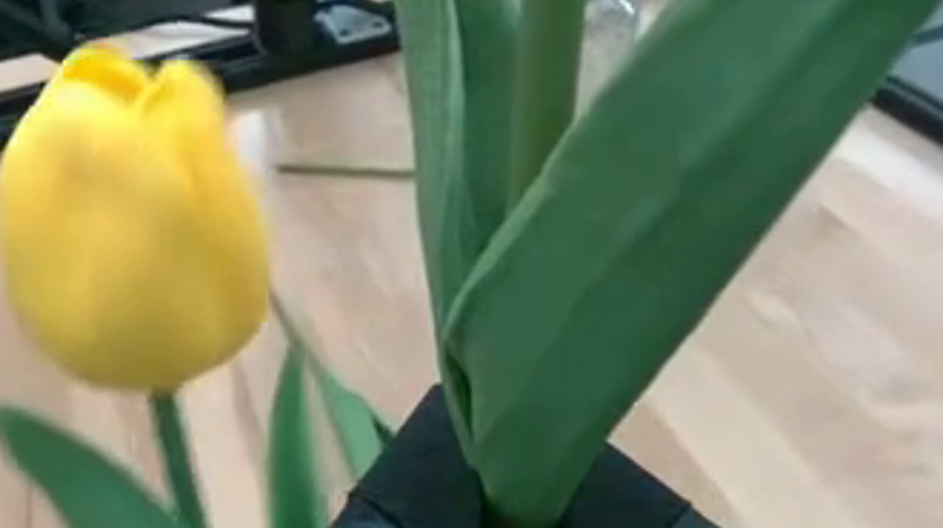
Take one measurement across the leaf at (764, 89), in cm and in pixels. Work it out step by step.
Physical size: about 1.6 cm
Edges: (664, 12), (834, 143)
Apparent size = sqrt((834 - 664)^2 + (143 - 12)^2) = 215 px
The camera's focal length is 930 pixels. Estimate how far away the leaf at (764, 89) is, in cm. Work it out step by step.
Depth = focal length * physical size / apparent size = 930 * 1.6 / 215 = 6.9 cm
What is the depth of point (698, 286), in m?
0.075
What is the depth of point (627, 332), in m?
0.077
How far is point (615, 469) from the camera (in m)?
0.081
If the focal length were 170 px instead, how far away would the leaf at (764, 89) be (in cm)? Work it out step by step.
Depth = focal length * physical size / apparent size = 170 * 1.6 / 215 = 1.3 cm
